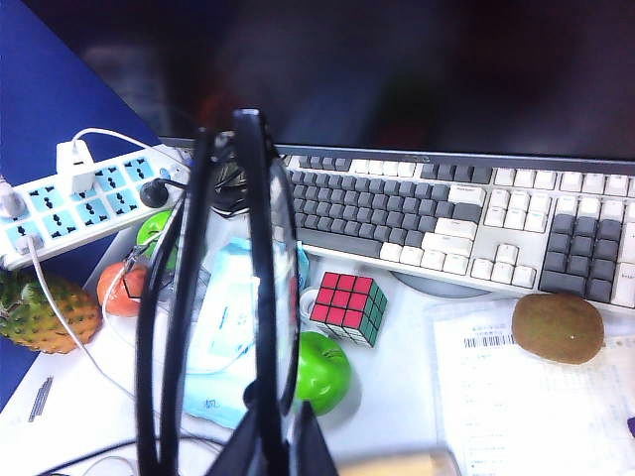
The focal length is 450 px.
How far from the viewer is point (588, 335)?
366 millimetres

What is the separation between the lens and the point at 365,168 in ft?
1.817

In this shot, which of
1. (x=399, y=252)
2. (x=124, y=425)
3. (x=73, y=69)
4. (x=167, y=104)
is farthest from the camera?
(x=73, y=69)

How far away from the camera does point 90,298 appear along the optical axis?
2.148ft

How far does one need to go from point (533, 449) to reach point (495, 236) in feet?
0.638

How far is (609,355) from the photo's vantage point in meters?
0.392

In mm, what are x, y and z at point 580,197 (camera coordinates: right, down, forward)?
(245, -37, 432)

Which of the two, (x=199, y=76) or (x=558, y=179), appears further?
(x=558, y=179)

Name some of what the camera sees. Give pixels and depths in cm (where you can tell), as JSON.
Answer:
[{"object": "brown kiwi", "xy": [558, 328], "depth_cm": 37.3}, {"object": "keyboard", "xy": [466, 223], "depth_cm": 47.1}, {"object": "temples", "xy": [178, 328]}, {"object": "puzzle cube", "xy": [347, 308], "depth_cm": 46.2}]

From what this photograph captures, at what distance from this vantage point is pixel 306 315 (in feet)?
1.716

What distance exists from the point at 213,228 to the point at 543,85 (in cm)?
52.2

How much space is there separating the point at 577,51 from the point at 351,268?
0.359 metres

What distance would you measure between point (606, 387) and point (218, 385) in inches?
14.65

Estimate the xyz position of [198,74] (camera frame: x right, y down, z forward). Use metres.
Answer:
(-0.102, -0.133, 0.372)

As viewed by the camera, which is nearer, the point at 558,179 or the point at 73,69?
the point at 558,179

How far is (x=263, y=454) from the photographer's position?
83 millimetres

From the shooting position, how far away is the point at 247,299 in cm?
53.3

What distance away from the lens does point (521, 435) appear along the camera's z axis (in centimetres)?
38.8
